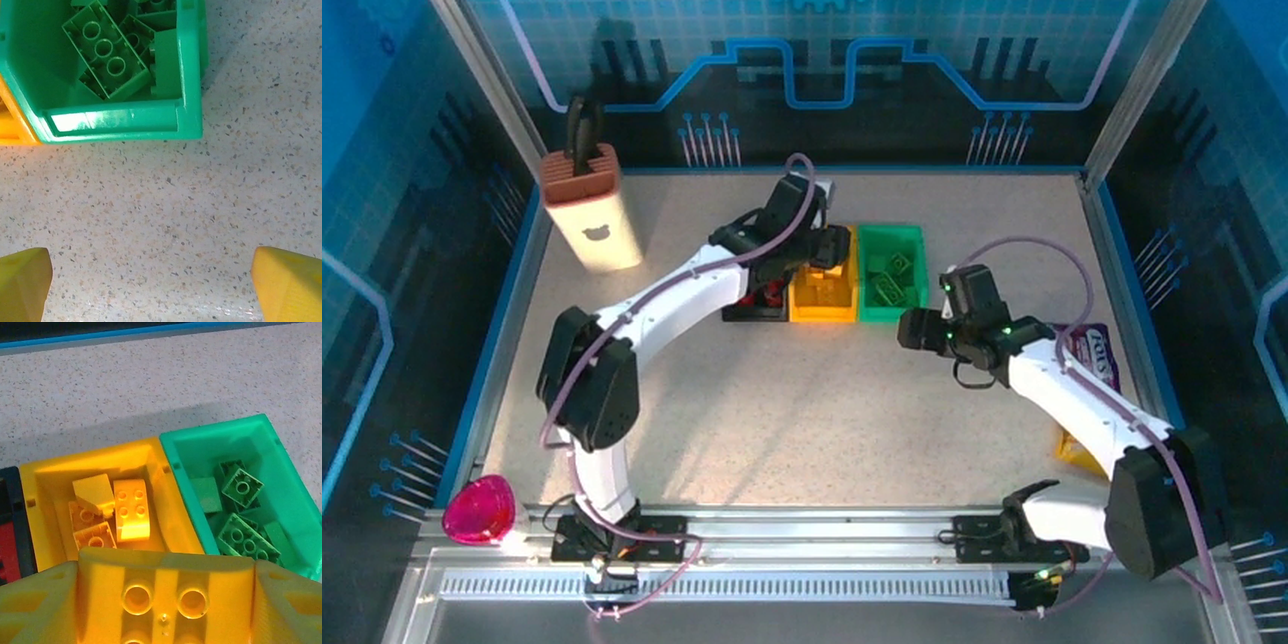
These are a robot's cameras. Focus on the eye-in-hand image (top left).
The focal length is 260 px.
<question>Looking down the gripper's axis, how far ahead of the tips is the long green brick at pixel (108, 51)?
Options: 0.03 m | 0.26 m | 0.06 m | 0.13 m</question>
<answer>0.13 m</answer>
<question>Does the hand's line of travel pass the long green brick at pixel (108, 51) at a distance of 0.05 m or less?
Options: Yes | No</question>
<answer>No</answer>
